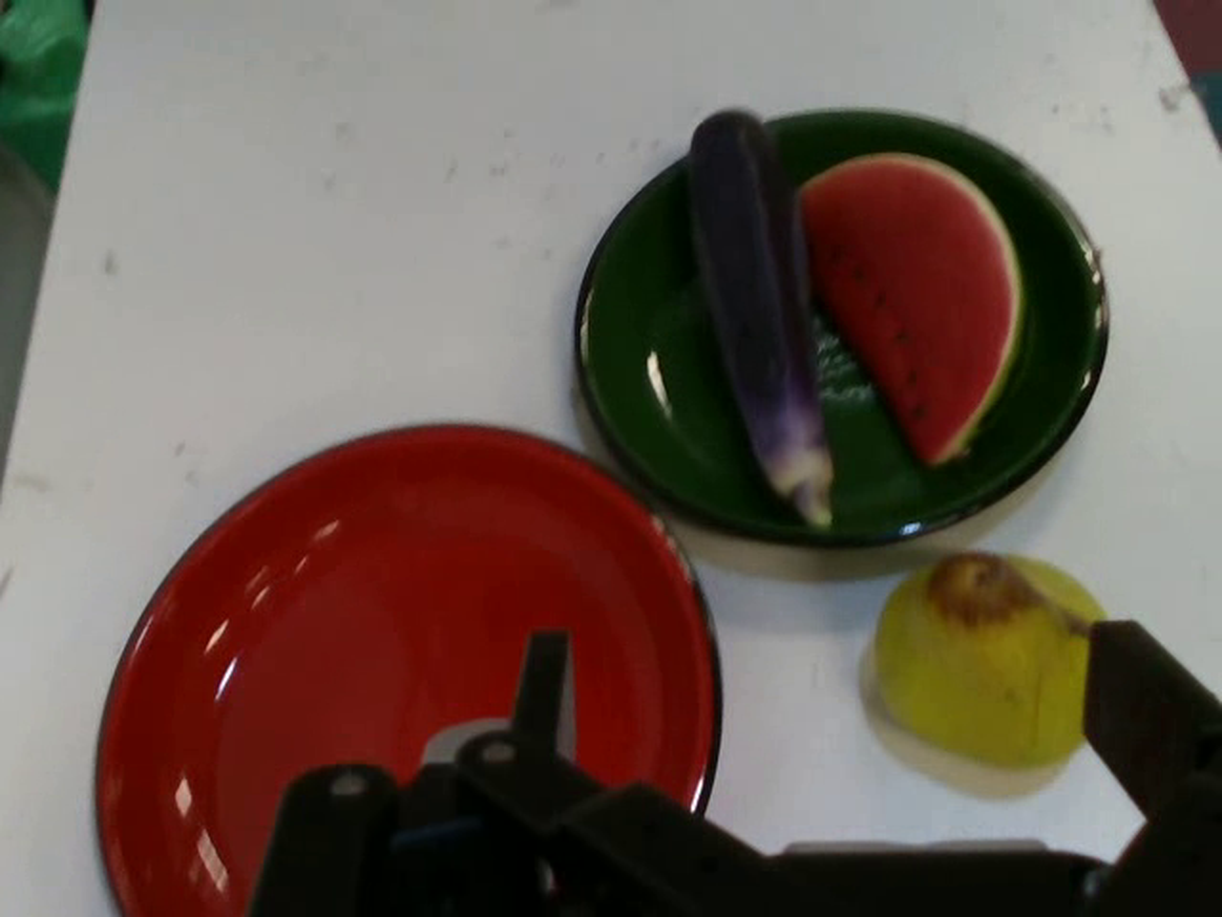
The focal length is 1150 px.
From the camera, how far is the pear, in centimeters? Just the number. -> 37.1
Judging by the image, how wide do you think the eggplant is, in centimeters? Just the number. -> 4.2
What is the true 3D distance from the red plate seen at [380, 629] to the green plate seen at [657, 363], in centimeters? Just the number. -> 17.1
